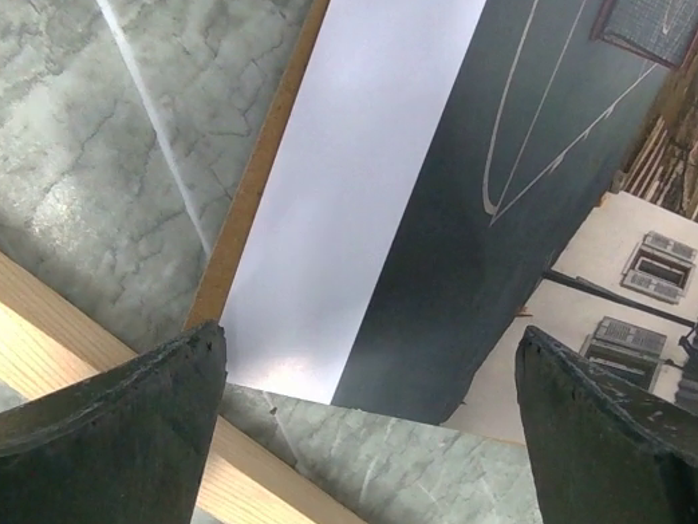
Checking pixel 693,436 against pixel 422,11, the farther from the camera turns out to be pixel 422,11.
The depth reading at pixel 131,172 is 14 cm.
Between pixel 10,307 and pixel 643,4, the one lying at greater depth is pixel 643,4.
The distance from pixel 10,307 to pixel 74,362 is 2 cm.
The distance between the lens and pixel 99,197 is 14 cm.
